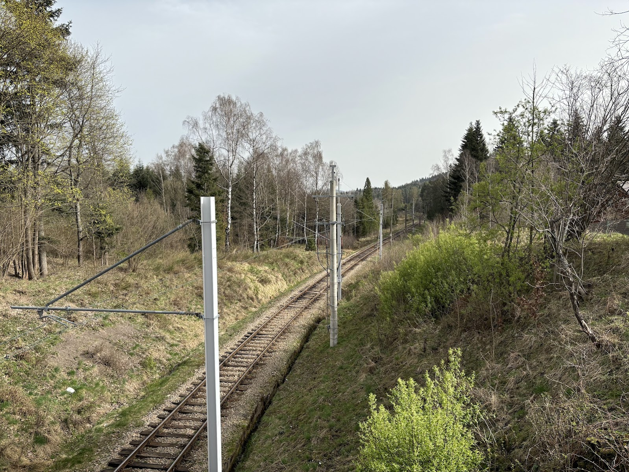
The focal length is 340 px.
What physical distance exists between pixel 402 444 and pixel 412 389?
726 millimetres

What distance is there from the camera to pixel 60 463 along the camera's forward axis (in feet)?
25.2

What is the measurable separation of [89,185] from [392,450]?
19.6 metres

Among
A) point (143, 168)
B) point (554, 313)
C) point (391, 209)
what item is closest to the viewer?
point (554, 313)

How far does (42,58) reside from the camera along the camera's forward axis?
46.9 ft

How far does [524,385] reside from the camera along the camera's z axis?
20.7ft

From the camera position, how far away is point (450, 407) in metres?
4.76

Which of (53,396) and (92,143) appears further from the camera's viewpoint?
(92,143)

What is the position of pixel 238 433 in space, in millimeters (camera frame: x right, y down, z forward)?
(-1981, 5166, 8992)

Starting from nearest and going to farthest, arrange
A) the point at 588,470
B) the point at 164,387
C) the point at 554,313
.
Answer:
the point at 588,470
the point at 554,313
the point at 164,387

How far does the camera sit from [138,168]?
146 ft

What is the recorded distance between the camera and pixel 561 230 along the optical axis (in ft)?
22.5

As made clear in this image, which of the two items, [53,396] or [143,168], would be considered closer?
[53,396]

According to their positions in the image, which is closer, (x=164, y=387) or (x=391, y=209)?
(x=164, y=387)

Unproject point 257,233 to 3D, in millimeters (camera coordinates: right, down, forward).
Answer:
(-4654, -225, 28141)

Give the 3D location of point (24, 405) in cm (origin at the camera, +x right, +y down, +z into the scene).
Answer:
(-725, 423, 859)

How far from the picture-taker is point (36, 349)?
408 inches

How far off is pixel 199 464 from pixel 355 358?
5652 mm

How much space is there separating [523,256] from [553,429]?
5542 mm

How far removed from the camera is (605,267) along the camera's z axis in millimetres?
8883

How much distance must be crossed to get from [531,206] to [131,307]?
15405 mm

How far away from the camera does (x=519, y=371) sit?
22.0ft

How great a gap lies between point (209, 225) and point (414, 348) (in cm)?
739
